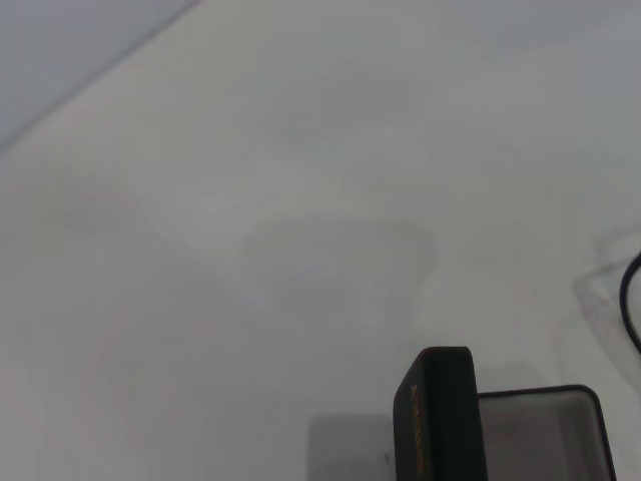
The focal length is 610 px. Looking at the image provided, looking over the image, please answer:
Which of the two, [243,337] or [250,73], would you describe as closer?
[243,337]

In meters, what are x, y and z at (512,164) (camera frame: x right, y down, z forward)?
(0.117, -0.046, 0.363)

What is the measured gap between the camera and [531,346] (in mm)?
308

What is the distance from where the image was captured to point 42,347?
1.022ft

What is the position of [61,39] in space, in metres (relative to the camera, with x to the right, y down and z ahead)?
(-0.150, -0.121, 0.367)

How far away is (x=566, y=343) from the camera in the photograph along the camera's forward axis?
0.309m

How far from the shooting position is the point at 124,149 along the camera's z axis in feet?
1.227

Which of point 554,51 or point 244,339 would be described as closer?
point 244,339

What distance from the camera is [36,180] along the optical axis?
1.188 feet

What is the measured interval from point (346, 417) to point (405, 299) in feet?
0.226

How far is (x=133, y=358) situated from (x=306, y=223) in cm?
11.7

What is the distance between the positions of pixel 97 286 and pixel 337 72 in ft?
0.671

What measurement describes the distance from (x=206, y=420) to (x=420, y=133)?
0.209 metres

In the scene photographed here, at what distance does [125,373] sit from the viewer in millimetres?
303

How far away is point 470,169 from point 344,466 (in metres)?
0.184

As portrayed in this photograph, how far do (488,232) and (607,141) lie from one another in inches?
3.97

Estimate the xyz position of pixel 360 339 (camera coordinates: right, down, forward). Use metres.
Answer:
(0.024, 0.049, 0.313)

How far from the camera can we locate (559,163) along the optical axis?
36.2 centimetres

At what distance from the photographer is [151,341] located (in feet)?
1.026

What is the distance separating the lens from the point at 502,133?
1.234ft
